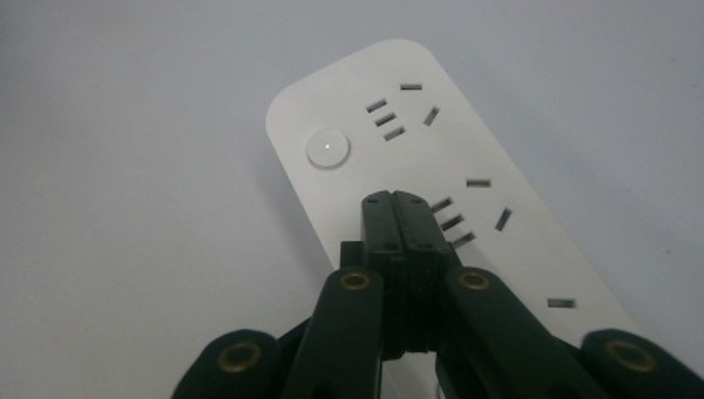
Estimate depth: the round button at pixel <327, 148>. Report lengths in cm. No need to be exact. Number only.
12
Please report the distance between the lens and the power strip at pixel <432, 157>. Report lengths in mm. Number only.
116
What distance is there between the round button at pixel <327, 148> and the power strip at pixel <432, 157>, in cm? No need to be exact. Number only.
3
